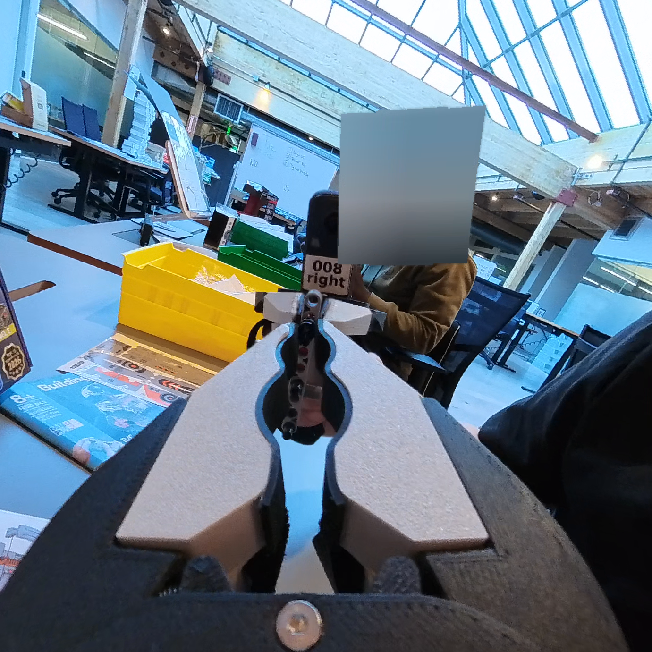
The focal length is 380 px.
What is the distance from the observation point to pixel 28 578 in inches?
2.12

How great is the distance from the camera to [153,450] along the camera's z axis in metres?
0.08

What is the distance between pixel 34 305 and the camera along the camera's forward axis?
49.1 cm

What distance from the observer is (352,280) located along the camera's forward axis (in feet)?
1.08

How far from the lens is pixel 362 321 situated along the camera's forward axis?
0.21 metres

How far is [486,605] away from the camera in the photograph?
5.3 cm

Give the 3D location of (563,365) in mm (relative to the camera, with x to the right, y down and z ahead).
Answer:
(2829, 507, 4649)

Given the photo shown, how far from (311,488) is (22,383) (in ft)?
0.96

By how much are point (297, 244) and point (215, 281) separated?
1347 millimetres

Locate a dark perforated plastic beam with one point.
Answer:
(295, 390)

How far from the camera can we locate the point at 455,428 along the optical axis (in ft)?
0.28

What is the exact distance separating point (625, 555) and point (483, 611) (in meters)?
0.31

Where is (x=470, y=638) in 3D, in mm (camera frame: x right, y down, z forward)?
(19, 40, 46)

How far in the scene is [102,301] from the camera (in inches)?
23.34
